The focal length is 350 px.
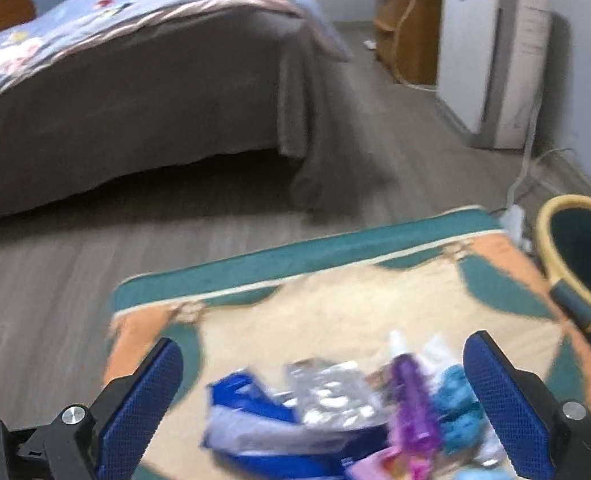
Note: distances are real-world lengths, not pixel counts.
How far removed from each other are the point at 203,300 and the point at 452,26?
121.3cm

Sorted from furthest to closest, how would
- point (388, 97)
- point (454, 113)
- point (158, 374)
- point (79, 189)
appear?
point (388, 97)
point (454, 113)
point (79, 189)
point (158, 374)

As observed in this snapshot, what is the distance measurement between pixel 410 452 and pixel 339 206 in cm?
68.4

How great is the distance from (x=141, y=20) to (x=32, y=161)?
525mm

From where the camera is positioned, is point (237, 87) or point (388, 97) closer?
point (237, 87)

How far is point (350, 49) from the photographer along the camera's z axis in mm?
2113

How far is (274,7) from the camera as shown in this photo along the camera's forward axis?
629 millimetres

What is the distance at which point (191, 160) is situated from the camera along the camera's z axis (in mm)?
821

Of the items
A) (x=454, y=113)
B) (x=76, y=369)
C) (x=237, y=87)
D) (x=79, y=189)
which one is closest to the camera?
(x=76, y=369)

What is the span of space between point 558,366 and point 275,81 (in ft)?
2.30

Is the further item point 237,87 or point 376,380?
point 237,87

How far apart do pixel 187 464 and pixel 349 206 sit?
70.6 cm

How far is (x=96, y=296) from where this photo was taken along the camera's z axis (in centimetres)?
71.0

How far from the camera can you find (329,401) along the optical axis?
248 millimetres

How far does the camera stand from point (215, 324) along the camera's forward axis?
361mm

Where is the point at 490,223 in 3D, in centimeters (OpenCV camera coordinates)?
(26.4, -2.3, 42.4)

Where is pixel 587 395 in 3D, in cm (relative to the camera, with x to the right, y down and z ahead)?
(28.5, 15.7, 23.0)

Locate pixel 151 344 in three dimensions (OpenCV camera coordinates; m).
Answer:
(-0.158, 0.112, 0.346)

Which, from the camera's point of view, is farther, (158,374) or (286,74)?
(286,74)

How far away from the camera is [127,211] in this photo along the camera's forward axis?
3.047 ft

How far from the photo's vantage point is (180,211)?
89.9 cm

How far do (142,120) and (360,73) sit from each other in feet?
4.24

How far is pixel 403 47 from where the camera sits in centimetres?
139.2
